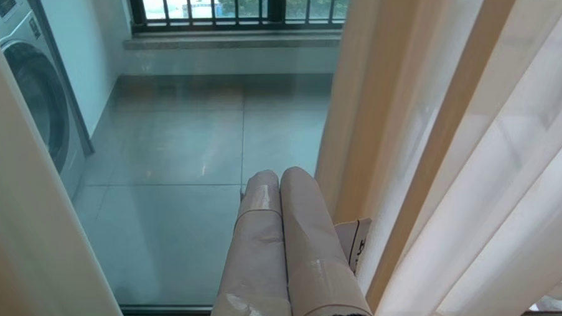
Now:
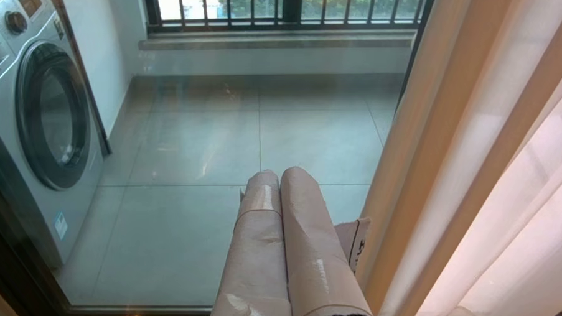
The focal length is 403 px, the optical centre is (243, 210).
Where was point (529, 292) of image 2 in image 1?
[500, 293]
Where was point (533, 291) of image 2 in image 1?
[503, 292]
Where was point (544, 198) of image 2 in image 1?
[512, 202]
